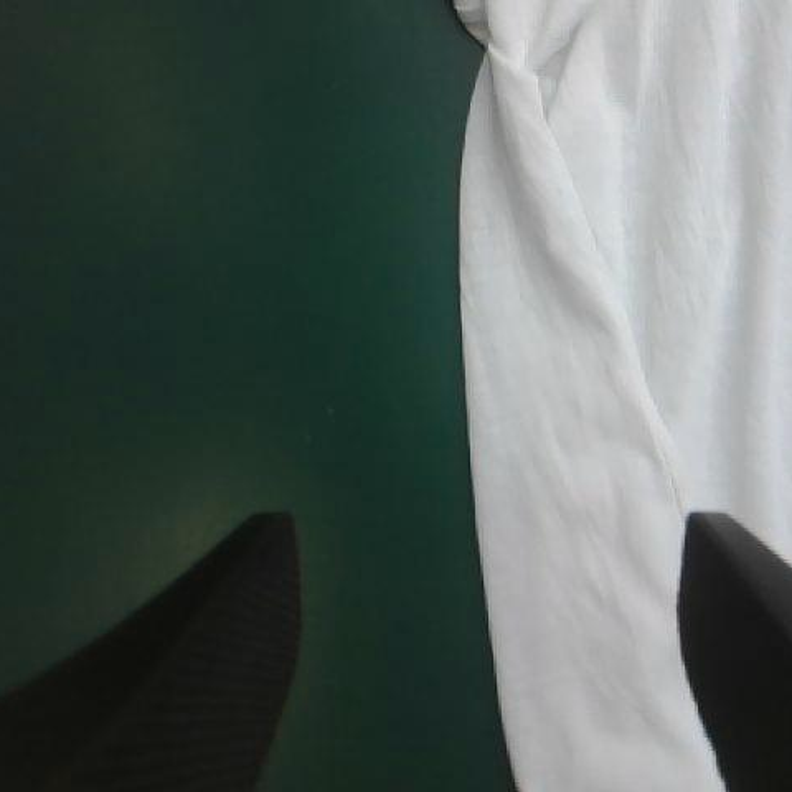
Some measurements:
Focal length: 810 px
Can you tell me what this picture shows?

A piece of white fabric with soft folds lies on a dark green surface, with two dark gripper fingers reaching in from the bottom of the view.

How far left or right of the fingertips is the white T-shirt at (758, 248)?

right 0.105 m

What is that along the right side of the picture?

It is a piece of white cloth, possibly a garment, with a long fold in it.

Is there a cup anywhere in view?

No, there is no cup in view.

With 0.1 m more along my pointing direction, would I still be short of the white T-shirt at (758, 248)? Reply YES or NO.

YES

